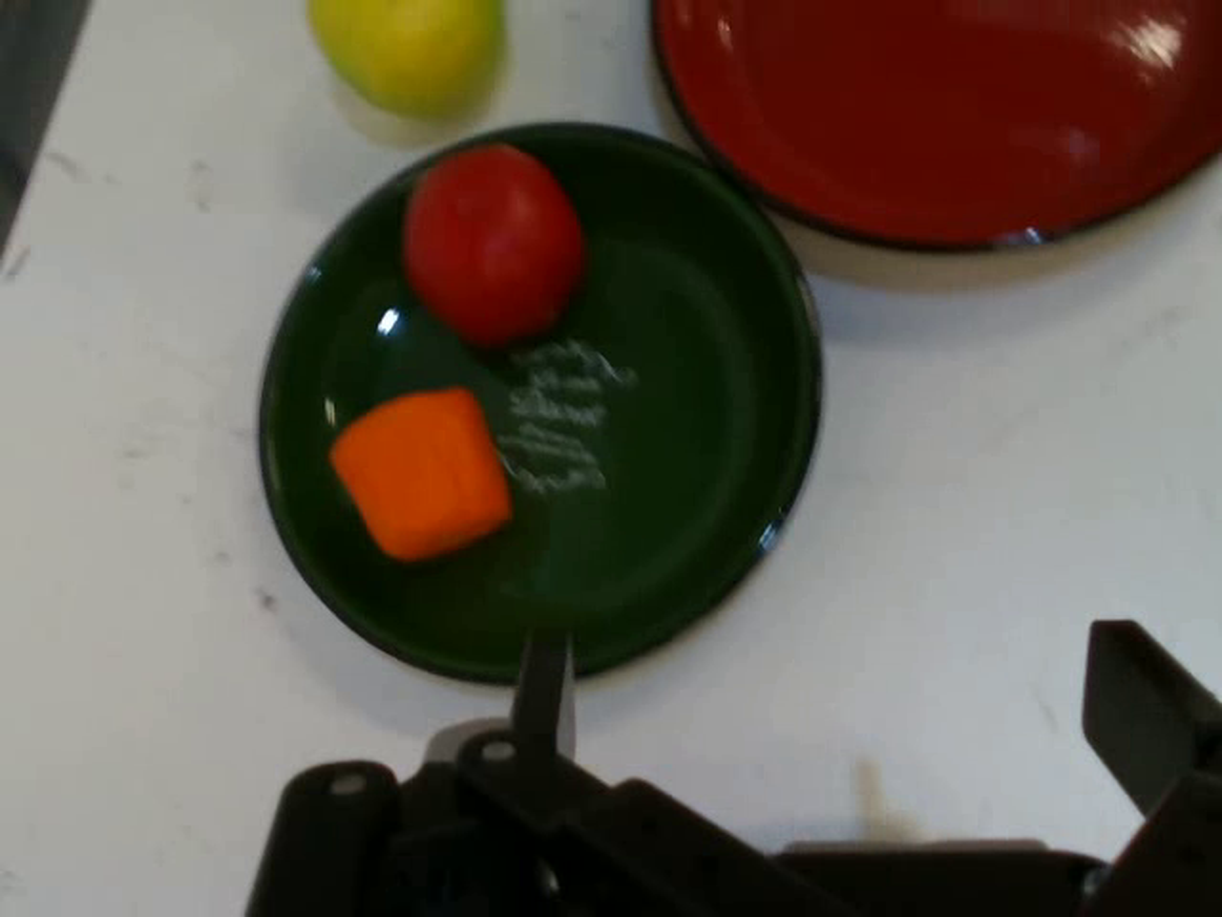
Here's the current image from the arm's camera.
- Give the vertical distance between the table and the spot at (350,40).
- About 6.2 cm.
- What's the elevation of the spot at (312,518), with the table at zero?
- About 2.0 cm.
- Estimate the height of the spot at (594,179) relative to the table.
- About 2.2 cm.
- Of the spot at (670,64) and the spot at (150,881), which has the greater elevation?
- The spot at (670,64).
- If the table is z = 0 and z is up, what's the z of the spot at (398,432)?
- About 5.9 cm.
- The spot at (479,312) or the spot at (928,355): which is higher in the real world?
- The spot at (479,312).
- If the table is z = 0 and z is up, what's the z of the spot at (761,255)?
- About 2.7 cm.
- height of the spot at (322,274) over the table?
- About 2.8 cm.
